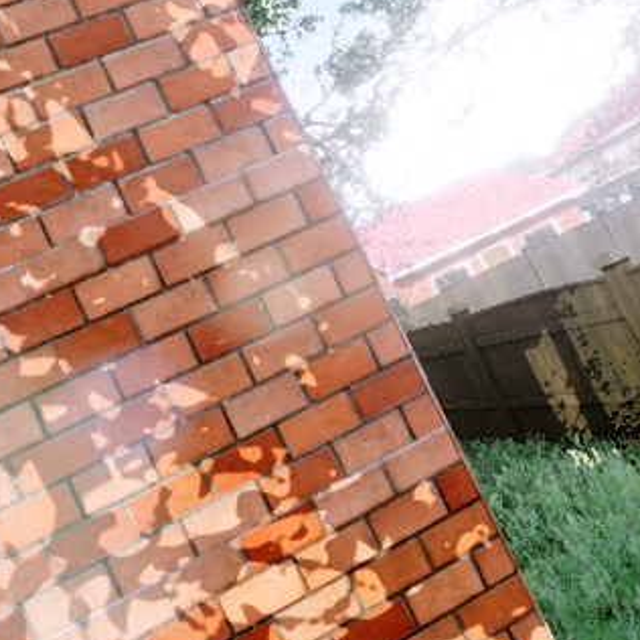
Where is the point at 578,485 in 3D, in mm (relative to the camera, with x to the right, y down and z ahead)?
(3134, 2103, 8820)

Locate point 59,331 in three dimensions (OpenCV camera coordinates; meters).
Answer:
(-0.77, 0.03, 1.79)

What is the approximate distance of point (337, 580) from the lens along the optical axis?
1943 millimetres

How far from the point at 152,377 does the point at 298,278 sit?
0.55 metres

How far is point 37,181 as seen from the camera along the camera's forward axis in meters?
1.83

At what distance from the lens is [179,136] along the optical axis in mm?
1998

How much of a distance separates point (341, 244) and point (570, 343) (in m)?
7.49

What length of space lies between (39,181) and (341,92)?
36.6 meters

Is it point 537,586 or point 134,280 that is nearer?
point 134,280

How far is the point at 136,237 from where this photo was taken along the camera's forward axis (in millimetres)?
1904

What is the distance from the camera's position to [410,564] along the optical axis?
79.7 inches

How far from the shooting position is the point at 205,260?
6.44 feet

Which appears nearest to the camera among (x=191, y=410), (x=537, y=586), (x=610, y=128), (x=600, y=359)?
(x=191, y=410)

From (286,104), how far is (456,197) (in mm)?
34124

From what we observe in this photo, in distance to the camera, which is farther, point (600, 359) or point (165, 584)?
point (600, 359)

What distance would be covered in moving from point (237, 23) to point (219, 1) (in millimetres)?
93

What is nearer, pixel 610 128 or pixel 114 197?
pixel 114 197

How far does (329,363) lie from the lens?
2041 millimetres

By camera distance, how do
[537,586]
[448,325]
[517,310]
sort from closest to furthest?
[537,586] → [517,310] → [448,325]

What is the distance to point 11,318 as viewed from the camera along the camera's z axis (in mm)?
1745

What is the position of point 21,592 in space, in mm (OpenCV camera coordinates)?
(-828, 754, 1643)

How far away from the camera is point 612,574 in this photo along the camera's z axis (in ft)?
20.0

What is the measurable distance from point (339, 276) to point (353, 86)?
36.9m
